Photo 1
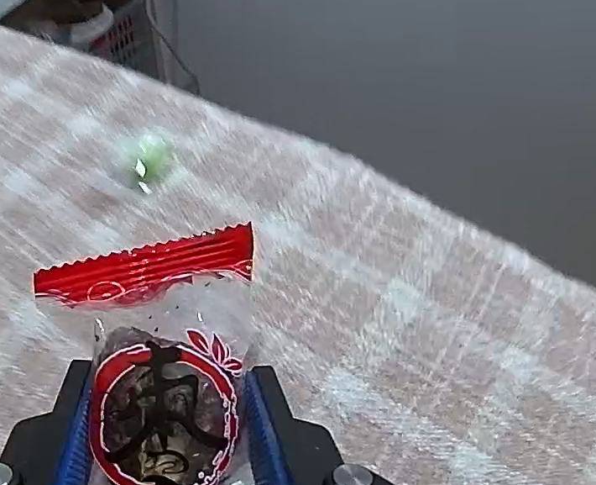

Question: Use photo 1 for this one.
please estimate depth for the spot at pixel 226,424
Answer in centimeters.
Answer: 9.6

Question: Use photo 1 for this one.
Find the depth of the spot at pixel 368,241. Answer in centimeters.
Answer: 18.3

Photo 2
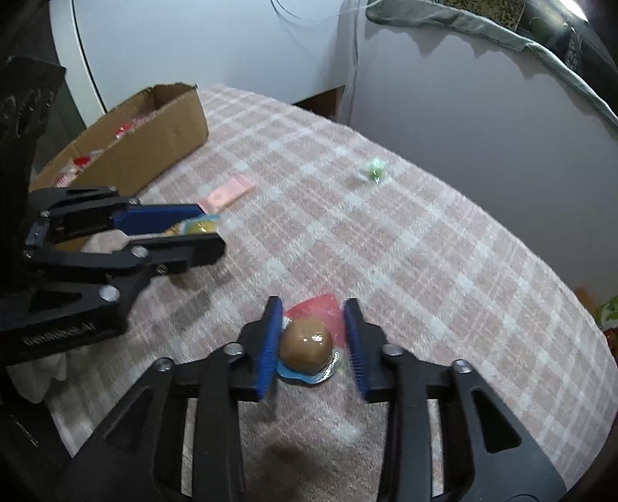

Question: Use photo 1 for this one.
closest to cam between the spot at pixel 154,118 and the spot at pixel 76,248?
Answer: spot at pixel 76,248

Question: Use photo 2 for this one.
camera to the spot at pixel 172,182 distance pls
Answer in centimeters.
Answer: 19.3

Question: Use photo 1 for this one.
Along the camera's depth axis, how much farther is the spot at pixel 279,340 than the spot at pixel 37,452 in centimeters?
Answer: 8.6

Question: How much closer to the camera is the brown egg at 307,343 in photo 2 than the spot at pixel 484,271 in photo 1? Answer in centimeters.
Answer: 8.3

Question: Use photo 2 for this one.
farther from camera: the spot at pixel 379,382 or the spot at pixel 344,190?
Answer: spot at pixel 344,190

